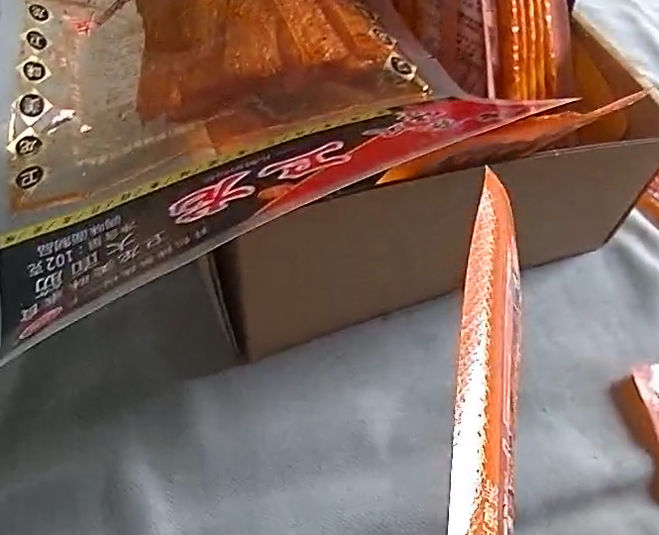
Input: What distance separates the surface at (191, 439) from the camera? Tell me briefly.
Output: In this image, the depth of the surface at (191, 439) is roughly 19.4 centimeters.
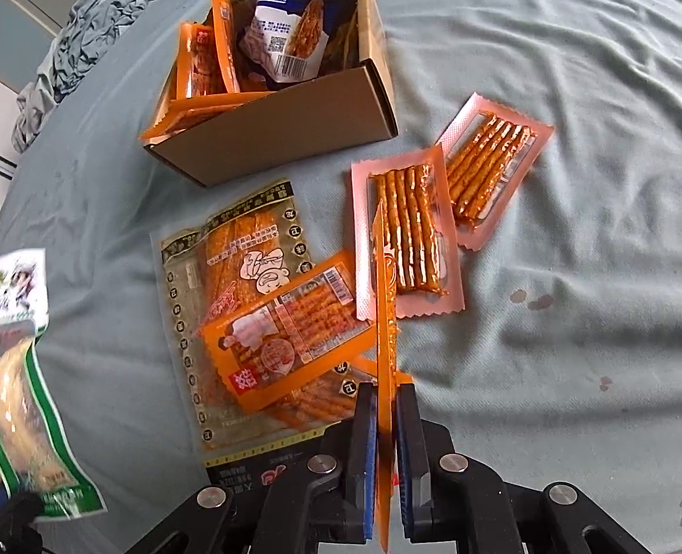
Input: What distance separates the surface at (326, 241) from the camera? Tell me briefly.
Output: In this image, the depth of the surface at (326, 241) is roughly 24.5 centimeters.
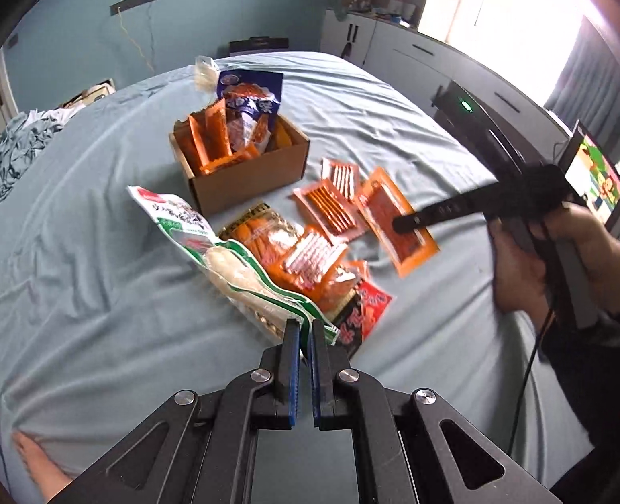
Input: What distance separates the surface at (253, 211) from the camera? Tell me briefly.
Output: In this image, the depth of the surface at (253, 211) is roughly 31.9 centimeters.
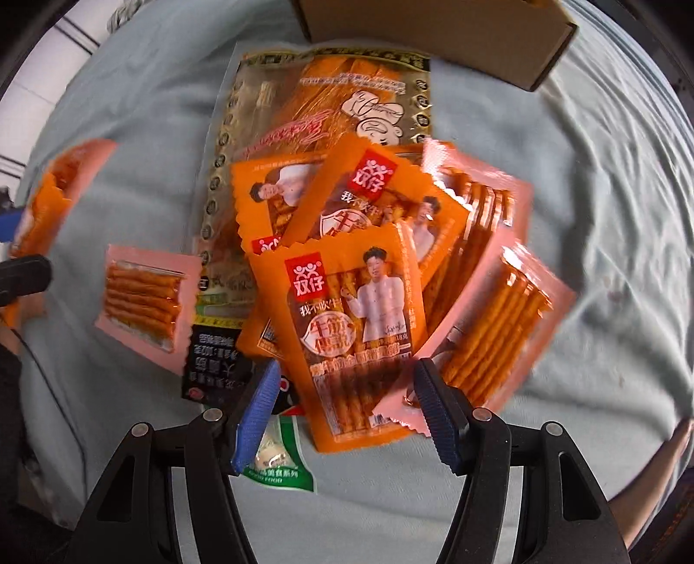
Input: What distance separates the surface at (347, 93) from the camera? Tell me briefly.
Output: In this image, the depth of the surface at (347, 93) is roughly 10.6 centimeters.
